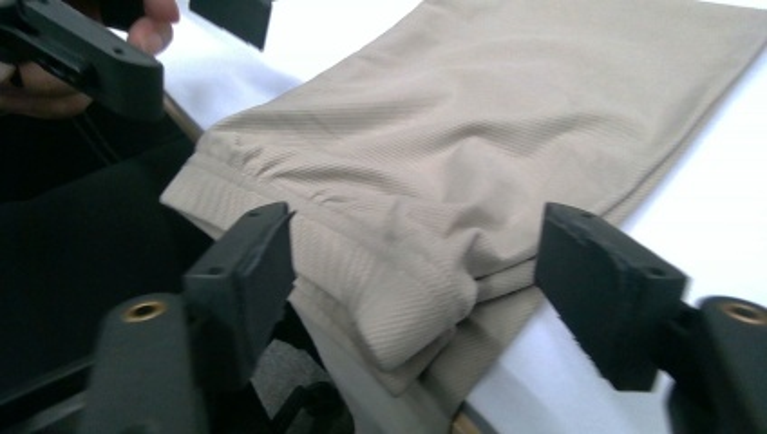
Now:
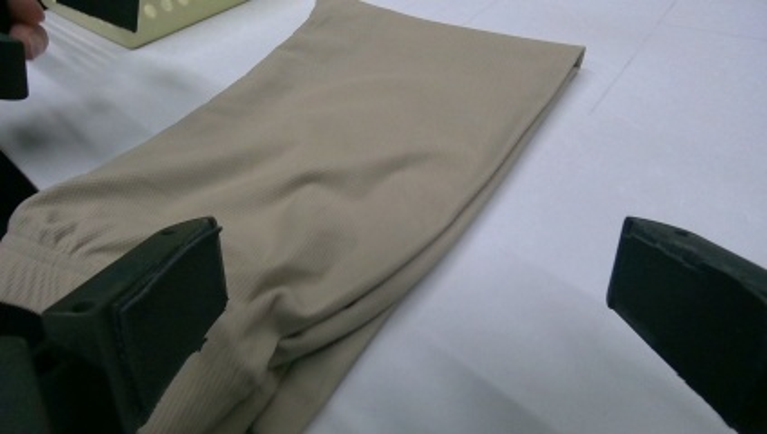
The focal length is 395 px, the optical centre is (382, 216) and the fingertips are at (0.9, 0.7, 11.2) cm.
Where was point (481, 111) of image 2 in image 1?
[655, 78]
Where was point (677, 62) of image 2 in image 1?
out of view
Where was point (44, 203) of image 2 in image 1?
[230, 127]
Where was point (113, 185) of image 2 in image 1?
[287, 118]
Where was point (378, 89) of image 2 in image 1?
[532, 49]
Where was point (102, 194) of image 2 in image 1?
[277, 125]
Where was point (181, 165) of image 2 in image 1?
[343, 106]
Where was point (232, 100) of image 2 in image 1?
[382, 50]
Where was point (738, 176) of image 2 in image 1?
out of view
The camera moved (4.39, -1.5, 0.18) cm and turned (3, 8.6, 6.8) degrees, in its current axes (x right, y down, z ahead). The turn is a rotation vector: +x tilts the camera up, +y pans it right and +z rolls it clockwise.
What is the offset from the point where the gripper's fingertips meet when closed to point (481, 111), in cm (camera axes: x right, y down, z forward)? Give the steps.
In image 1: (655, 78)
Lens distortion: small
With the camera's turn undone = (655, 78) rotated by (-3, -8.6, -6.8) degrees = (557, 86)
Disparity in x = 557 − 481 = 76 px
Pixels from centre = 557 − 382 = 175 px
Depth = (focal length × move right − pixels from centre × move ahead) ÷ disparity = (395 × 4.39 − 175 × 0.18) ÷ 76 = (1734.05 − 31.5) ÷ 76 = 1702.55 ÷ 76 = 22.4 cm
Right of the camera = (x − centre x) × depth ÷ focal length = (481 − 382) × 22.4 ÷ 395 = 5.6 cm
Down from the camera = (y − centre y) × depth ÷ focal length = (111 − 216) × 22.4 ÷ 395 = -6.0 cm
Offset = (right, down, depth) − fingertips = (5.6, -6.0, 22.4) − (0.9, 0.7, 11.2) = (4.7, -6.7, 11.2) cm
If I closed now, would that point be between the fingertips? no
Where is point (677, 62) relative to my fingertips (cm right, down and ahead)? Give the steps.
In image 1: out of view, so can't triangulate
Depth by eye ≈ 24.3 cm
Right of the camera ≈ 18.4 cm
Down from the camera ≈ -9.6 cm
Offset = (right, down, depth) − fingertips = (18.4, -9.6, 24.3) − (0.9, 0.7, 11.2) = (17.5, -10.3, 13.1) cm
If I closed now, would that point be between the fingertips? no
